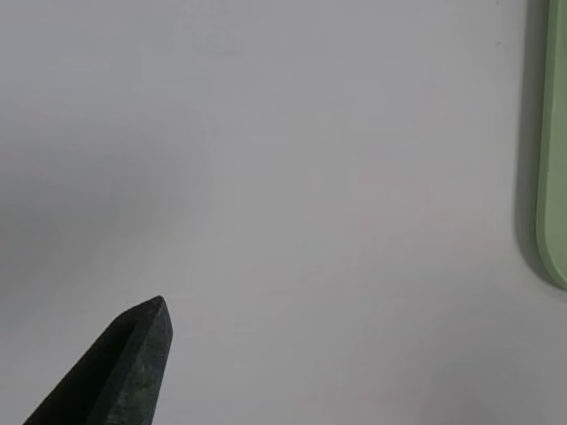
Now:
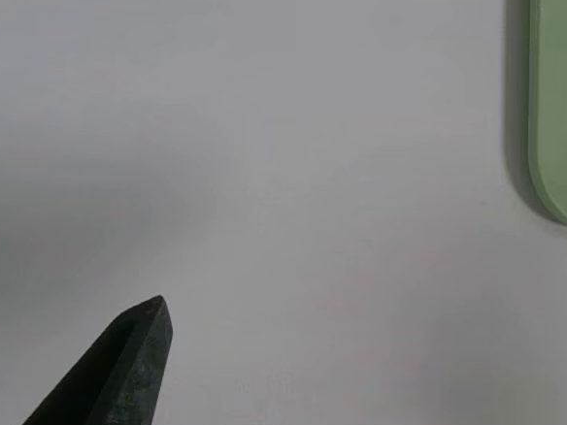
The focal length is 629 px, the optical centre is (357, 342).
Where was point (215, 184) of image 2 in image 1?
[246, 235]
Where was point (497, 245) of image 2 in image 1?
[502, 306]
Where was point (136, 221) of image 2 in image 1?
[171, 265]
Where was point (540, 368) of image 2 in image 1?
[536, 423]
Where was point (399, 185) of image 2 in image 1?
[415, 246]
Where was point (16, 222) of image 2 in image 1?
[61, 259]
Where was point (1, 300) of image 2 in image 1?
[41, 330]
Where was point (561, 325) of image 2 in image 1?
[558, 384]
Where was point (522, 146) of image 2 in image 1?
[530, 215]
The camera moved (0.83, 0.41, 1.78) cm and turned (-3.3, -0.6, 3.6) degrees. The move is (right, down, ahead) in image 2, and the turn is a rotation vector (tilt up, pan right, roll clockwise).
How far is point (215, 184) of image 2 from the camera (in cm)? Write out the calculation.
Match in image 1: (246, 235)
Lens distortion: small
Corrected for the turn = (246, 235) rotated by (3.3, 0.6, -3.6) degrees = (244, 205)
Parallax in x = 244 − 215 = 29 px
Pixels from centre = 244 − 357 = -113 px
Depth = (focal length × move right − pixels from centre × move ahead) / parallax = (629 × 0.83 − (-113) × 1.78) / 29 = (522.07 − (-201.14)) / 29 = 723.21 / 29 = 24.9 cm
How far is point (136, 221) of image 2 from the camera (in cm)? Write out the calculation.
Match in image 1: (171, 265)
Lens distortion: small
Corrected for the turn = (171, 265) rotated by (3.3, 0.6, -3.6) degrees = (171, 240)
Parallax in x = 171 − 136 = 35 px
Pixels from centre = 171 − 357 = -186 px
Depth = (focal length × move right − pixels from centre × move ahead) / parallax = (629 × 0.83 − (-186) × 1.78) / 35 = (522.07 − (-331.08)) / 35 = 853.15 / 35 = 24.4 cm
